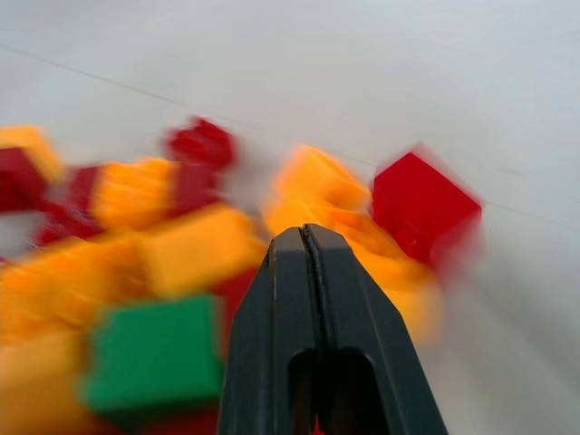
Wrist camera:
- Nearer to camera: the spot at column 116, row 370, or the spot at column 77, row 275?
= spot at column 116, row 370
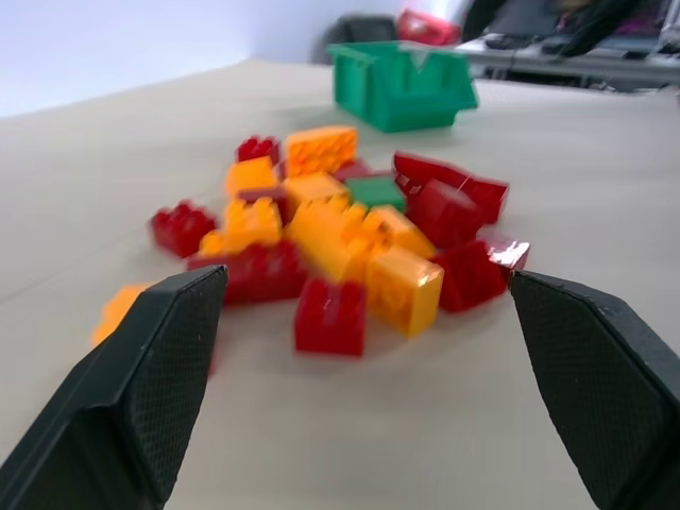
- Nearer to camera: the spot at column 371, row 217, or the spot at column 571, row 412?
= spot at column 571, row 412
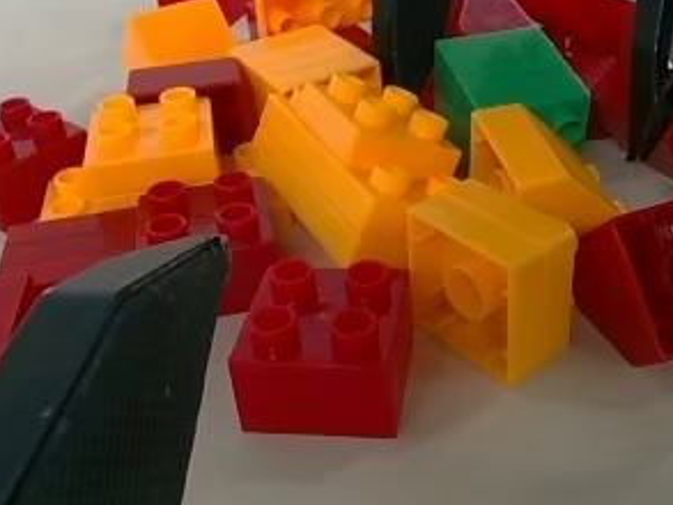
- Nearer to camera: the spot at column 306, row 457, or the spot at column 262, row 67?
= spot at column 306, row 457
